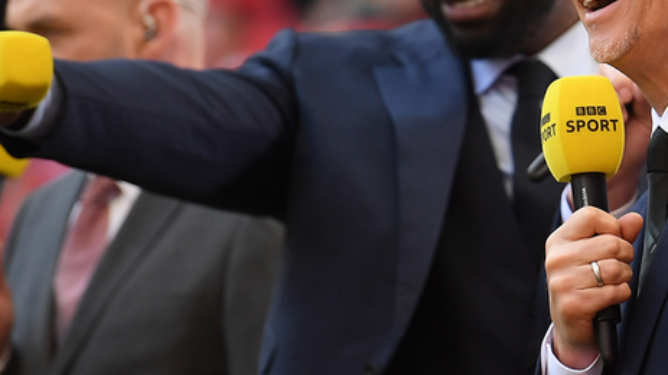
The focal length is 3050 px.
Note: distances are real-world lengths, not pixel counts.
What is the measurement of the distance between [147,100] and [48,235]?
1.87 metres

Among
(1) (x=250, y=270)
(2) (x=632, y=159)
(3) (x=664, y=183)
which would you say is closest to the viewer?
(3) (x=664, y=183)

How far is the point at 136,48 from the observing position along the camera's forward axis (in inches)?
255

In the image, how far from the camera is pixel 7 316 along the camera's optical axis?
6.41 metres

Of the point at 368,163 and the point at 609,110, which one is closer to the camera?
the point at 609,110

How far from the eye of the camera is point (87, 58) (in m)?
6.36

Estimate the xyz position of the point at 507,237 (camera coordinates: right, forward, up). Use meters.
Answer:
(0.31, 5.48, -0.09)

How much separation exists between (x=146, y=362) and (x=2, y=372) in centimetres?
51

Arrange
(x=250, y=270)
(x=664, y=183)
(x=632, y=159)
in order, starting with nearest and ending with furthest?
1. (x=664, y=183)
2. (x=632, y=159)
3. (x=250, y=270)

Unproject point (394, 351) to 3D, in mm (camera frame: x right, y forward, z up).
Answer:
(104, 5245, -281)

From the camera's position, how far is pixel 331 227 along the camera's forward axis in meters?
5.49

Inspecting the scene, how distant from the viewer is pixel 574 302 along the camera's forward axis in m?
3.92

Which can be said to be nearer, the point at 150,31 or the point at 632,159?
the point at 632,159

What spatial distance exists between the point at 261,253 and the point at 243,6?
9661 mm

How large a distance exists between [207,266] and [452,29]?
0.81 metres

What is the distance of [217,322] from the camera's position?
612 cm

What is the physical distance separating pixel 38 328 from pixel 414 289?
1.42 meters

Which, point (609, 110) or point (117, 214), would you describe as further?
point (117, 214)

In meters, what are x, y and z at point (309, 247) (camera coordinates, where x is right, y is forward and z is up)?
(-0.04, 5.52, -0.11)

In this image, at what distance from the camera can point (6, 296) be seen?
21.1 ft

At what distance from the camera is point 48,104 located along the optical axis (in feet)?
15.0

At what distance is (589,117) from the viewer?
13.7 feet

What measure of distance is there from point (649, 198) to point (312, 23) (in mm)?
12342
